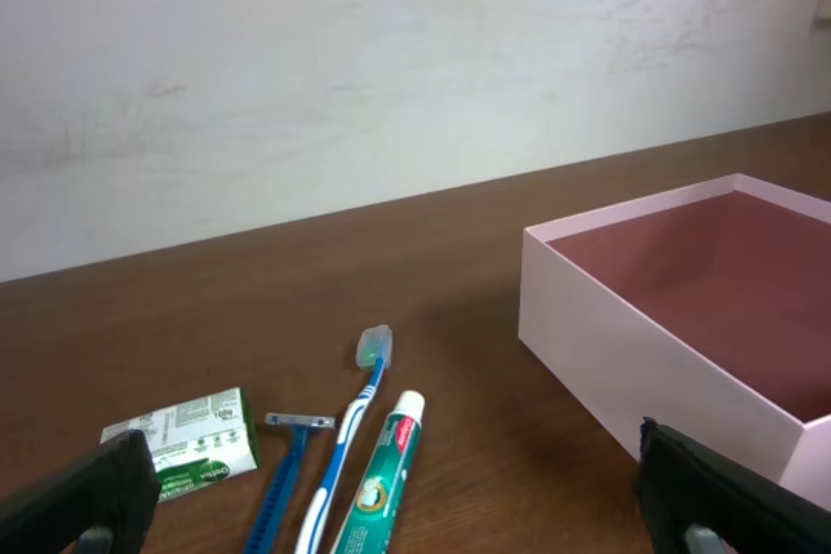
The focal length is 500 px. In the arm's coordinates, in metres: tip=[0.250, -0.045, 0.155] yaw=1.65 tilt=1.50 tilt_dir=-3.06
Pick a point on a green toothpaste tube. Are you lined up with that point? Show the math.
Green toothpaste tube: at (365, 531)
Going straight down, the gripper lands: below the picture
Offset right in the picture ≈ -0.030 m
Offset up in the picture ≈ 0.083 m
Picture right, in the arm's axes = (cos(yaw), sin(yaw)) = (cos(1.65), sin(1.65)) = (-0.079, 0.997)
Picture up, in the arm's axes = (-sin(yaw), cos(yaw)) = (-0.997, -0.079)
Move = offset right * picture right + offset up * picture up = -0.030 * (-0.079, 0.997) + 0.083 * (-0.997, -0.079) = (-0.080, -0.036) m
Goal = tip + move = (0.250, -0.045) + (-0.080, -0.036) = (0.170, -0.081) m
Length of the move = sqrt((-0.080)^2 + (-0.036)^2) = 0.088 m
Lined up (within 0.02 m)? 0.088 >= 0.02, so no
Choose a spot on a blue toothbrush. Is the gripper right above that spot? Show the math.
Blue toothbrush: at (376, 337)
Going straight down, the gripper lands: below the picture
Offset right in the picture ≈ -0.031 m
Offset up in the picture ≈ 0.239 m
Picture right, in the arm's axes = (cos(yaw), sin(yaw)) = (cos(1.65), sin(1.65)) = (-0.079, 0.997)
Picture up, in the arm's axes = (-sin(yaw), cos(yaw)) = (-0.997, -0.079)
Move = offset right * picture right + offset up * picture up = -0.031 * (-0.079, 0.997) + 0.239 * (-0.997, -0.079) = (-0.236, -0.050) m
Goal = tip + move = (0.250, -0.045) + (-0.236, -0.050) = (0.014, -0.095) m
Length of the move = sqrt((-0.236)^2 + (-0.050)^2) = 0.241 m
Lined up (within 0.02 m)? 0.241 >= 0.02, so no
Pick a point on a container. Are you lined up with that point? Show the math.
Container: at (704, 320)
Going straight down, the gripper lands: below the picture
Offset right in the picture ≈ 0.220 m
Offset up in the picture ≈ 0.246 m
Picture right, in the arm's axes = (cos(yaw), sin(yaw)) = (cos(1.65), sin(1.65)) = (-0.079, 0.997)
Picture up, in the arm's axes = (-sin(yaw), cos(yaw)) = (-0.997, -0.079)
Move = offset right * picture right + offset up * picture up = 0.220 * (-0.079, 0.997) + 0.246 * (-0.997, -0.079) = (-0.263, 0.200) m
Goal = tip + move = (0.250, -0.045) + (-0.263, 0.200) = (-0.013, 0.155) m
Length of the move = sqrt((-0.263)^2 + 0.200^2) = 0.330 m
Lined up (within 0.02 m)? 0.330 >= 0.02, so no
